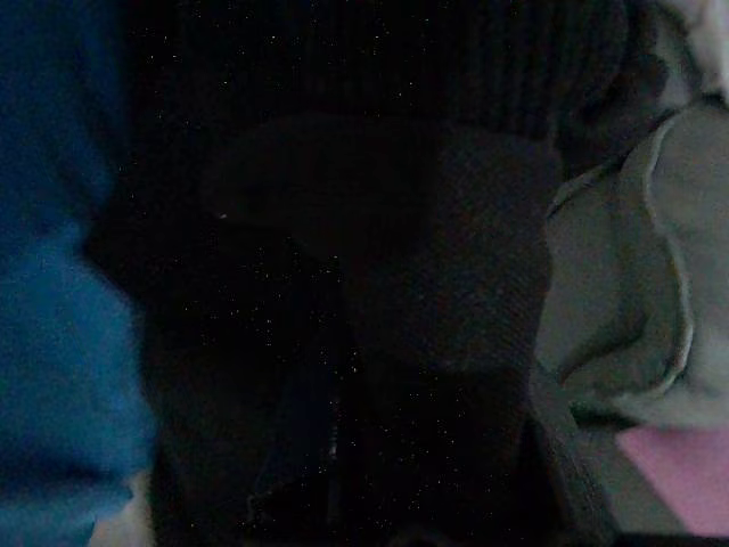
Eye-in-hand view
Need depth of the spot at pixel 296,141 from the camera. Round it.
about 0.06 m

What depth would a depth sensor at the camera report for the spot at pixel 652,373? Round it.
about 0.33 m

Please compare the spot at pixel 671,122 and the spot at pixel 320,187 and say which is nearer to the camera.
the spot at pixel 320,187

The spot at pixel 391,390 is less than 0.041 m from camera, true? (Y/N)
N

Depth of the spot at pixel 490,101 from the viewer? Round it.
about 0.05 m

Give me the range from the camera to the spot at pixel 308,210. Round it.
about 0.06 m

